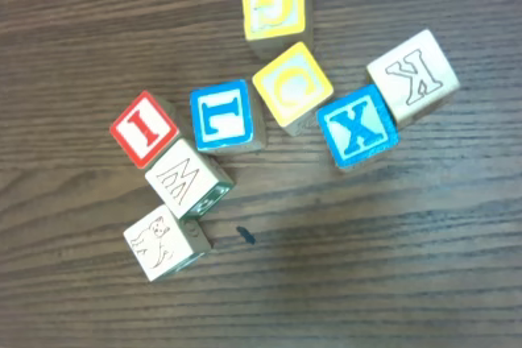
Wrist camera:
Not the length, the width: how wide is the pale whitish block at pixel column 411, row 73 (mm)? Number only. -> 30
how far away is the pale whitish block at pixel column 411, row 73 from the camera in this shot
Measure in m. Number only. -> 0.187
